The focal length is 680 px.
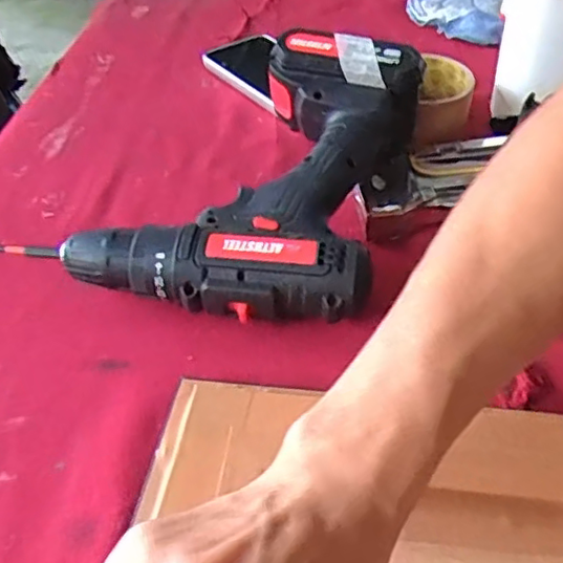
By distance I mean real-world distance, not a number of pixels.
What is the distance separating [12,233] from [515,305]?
0.357 metres

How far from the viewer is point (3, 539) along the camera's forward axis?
0.323 m

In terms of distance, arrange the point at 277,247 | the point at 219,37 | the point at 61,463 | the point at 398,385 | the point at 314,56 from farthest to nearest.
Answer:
the point at 219,37 > the point at 314,56 > the point at 277,247 > the point at 61,463 > the point at 398,385

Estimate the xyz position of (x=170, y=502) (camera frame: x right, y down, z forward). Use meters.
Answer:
(-0.050, 0.100, 0.311)

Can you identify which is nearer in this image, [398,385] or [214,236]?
[398,385]

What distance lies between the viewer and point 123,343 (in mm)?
402

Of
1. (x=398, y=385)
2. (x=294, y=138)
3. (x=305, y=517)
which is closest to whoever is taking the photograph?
(x=305, y=517)

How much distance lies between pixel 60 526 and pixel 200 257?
0.506ft

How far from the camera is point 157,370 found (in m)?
0.389

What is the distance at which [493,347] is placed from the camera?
0.260 meters

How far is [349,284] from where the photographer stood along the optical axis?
380mm

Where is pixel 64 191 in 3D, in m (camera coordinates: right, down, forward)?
(-0.163, -0.068, 0.515)

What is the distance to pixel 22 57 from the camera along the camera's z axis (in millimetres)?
2458

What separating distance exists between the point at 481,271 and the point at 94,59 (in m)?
0.523

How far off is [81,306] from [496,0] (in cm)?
55.3

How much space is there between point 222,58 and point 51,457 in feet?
1.400

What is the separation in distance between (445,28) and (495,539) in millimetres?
558

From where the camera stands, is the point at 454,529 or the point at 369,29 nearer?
the point at 454,529

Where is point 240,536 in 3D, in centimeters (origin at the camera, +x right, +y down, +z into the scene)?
(-1.2, 7.8, 21.0)

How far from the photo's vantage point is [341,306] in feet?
1.255

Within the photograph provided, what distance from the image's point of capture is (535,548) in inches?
11.38

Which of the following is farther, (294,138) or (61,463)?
(294,138)

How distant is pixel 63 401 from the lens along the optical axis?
0.382m
